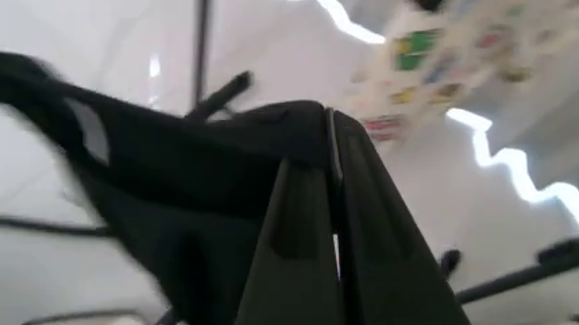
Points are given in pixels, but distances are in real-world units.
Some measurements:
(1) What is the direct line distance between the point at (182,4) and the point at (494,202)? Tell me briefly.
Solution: About 105.1 centimetres, straight-line.
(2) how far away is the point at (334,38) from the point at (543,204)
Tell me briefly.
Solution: Close to 76.8 centimetres.
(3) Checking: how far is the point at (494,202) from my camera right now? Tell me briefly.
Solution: Somewhere near 119.9 centimetres.
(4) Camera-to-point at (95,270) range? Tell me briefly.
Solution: Looks like 90.9 centimetres.
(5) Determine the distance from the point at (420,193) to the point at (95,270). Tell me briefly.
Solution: Approximately 80.1 centimetres.
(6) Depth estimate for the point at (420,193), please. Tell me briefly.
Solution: 116.3 centimetres, roughly.
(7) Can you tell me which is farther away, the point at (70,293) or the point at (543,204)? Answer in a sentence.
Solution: The point at (543,204) is further.
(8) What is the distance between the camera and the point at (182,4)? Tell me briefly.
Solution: 126.4 centimetres, roughly.
